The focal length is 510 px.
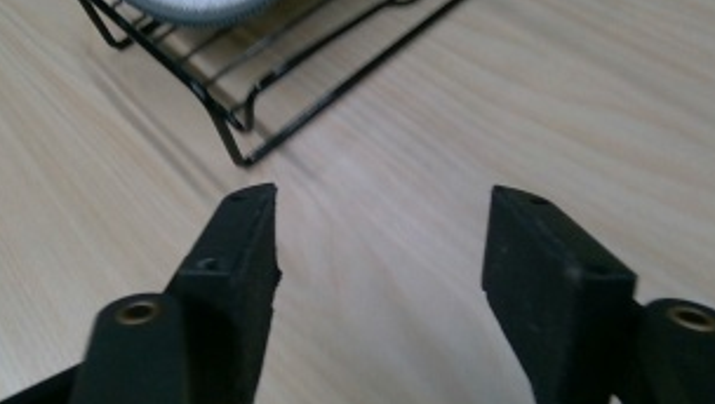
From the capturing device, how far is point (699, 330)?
0.219 feet

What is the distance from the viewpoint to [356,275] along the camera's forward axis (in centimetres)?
17.7

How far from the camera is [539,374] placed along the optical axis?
80 mm

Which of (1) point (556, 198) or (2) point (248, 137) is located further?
(2) point (248, 137)

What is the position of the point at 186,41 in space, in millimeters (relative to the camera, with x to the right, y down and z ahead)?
(-83, -79, 243)

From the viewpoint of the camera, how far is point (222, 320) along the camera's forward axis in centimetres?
7.0

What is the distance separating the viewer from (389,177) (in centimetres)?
19.6

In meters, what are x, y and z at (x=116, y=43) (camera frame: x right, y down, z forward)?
(-0.117, -0.077, 0.240)

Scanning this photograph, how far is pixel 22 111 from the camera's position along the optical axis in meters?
0.228

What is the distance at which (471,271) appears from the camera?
0.175 metres

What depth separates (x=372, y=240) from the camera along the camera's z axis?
0.183 m

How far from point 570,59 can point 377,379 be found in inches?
6.07

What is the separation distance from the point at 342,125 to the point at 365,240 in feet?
0.175

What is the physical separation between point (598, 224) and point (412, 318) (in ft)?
0.238

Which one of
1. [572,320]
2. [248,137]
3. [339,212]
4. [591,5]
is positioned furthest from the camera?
[591,5]

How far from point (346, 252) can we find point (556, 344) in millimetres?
111

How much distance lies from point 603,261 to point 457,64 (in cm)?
16.5

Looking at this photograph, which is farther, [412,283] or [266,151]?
[266,151]

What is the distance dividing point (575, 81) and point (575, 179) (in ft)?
0.159

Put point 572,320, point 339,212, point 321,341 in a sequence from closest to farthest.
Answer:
point 572,320 < point 321,341 < point 339,212

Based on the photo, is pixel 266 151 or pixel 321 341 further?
pixel 266 151

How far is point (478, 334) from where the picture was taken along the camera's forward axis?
0.164m

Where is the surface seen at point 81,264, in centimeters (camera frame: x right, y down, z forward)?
(-10.3, 2.3, 18.6)
